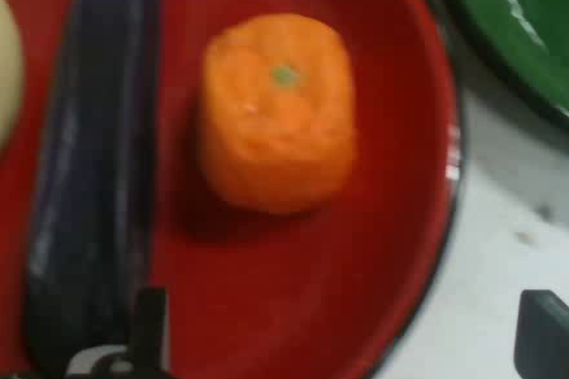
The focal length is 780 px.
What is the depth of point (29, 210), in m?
0.295
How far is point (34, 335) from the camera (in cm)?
24.6
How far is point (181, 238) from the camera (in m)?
0.284
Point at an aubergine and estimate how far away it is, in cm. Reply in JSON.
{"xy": [96, 146], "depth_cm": 25.2}
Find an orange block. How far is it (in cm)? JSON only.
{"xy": [278, 113], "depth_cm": 23.6}
